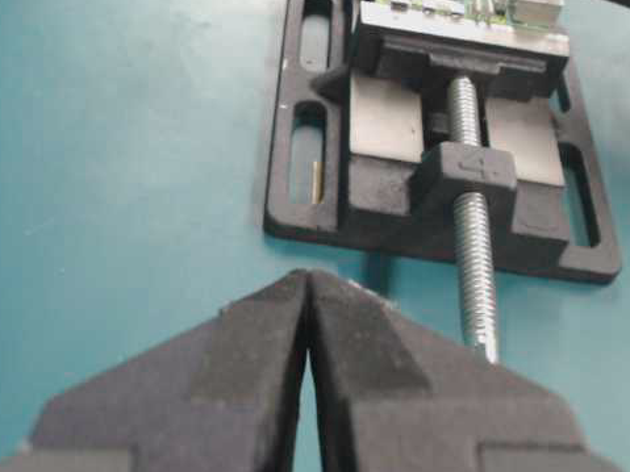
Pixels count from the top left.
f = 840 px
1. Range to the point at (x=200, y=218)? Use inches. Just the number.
14.6
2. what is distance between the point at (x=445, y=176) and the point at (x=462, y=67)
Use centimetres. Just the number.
8.0
